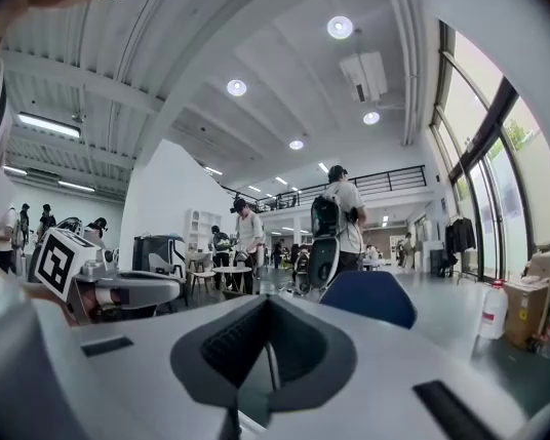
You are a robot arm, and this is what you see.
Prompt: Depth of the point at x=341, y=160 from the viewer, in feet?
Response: Depth: 18.8 feet.

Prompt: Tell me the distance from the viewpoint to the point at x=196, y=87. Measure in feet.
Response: It's 3.6 feet away.

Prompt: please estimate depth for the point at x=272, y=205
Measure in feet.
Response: Roughly 23.2 feet.

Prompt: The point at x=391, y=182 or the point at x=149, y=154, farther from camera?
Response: I'd go with the point at x=391, y=182.

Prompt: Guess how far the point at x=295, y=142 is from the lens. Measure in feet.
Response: Roughly 17.7 feet from the viewpoint.

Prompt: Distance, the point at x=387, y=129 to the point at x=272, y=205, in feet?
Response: It's about 18.4 feet.

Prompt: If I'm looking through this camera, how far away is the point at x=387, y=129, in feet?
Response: The depth is 14.7 feet.

